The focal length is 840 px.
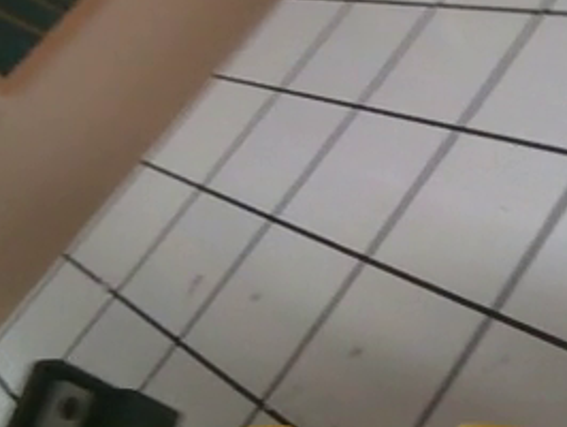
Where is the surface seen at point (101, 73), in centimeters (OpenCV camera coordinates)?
(-16.4, -12.8, 77.6)

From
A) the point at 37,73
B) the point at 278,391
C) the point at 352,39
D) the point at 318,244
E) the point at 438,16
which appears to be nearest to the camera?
the point at 278,391

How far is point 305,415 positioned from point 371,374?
0.136 feet

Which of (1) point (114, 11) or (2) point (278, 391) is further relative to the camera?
(1) point (114, 11)

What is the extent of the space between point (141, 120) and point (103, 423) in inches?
23.38

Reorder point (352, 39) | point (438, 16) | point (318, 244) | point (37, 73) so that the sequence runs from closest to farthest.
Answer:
point (318, 244) → point (438, 16) → point (352, 39) → point (37, 73)

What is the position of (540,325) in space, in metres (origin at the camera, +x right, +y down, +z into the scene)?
(0.121, 0.052, 0.390)

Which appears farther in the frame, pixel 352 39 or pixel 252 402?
pixel 352 39

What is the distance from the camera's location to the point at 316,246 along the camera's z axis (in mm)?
526

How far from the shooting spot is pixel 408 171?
515mm

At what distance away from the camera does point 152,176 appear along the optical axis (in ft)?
2.333

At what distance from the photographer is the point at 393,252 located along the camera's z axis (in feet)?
1.575

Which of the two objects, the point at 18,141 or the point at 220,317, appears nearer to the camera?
the point at 220,317

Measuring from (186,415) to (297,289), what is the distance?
0.097 m

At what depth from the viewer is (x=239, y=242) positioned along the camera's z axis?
1.892ft

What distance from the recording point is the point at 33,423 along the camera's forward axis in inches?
8.77

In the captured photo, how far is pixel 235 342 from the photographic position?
0.518 metres

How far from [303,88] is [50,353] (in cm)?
27.1

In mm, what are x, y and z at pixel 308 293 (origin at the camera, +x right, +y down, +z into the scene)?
(15, 47, 505)

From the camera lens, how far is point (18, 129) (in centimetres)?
74.9

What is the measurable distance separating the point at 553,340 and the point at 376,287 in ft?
0.384

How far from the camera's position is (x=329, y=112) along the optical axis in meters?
0.608

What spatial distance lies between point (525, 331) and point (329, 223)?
0.557ft
